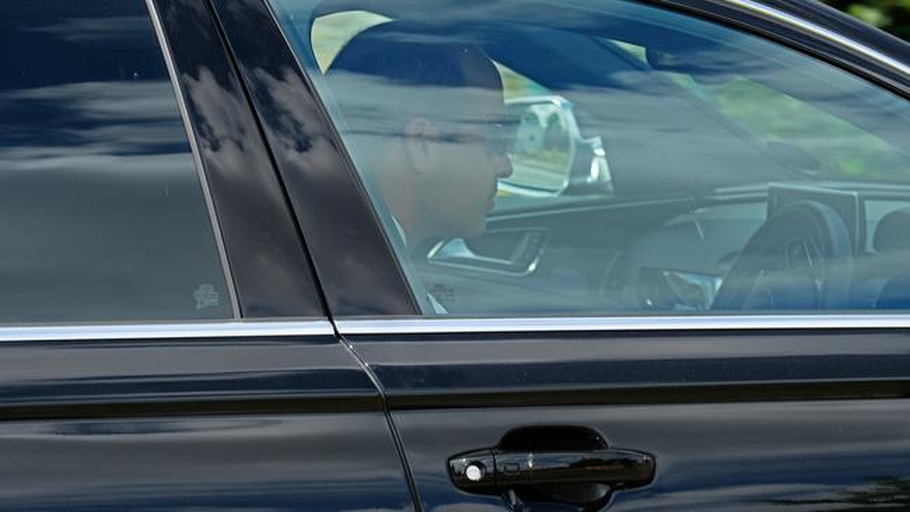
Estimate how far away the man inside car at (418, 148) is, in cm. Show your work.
Endpoints: (408, 28), (408, 247)
Physical size ≈ 24.3 cm
Size in the image = 247 - 28 = 219 px
Focal length ≈ 5170 px
Depth = focal length · physical size / size in the image = 5170 · 24.3 / 219 = 573.7 cm
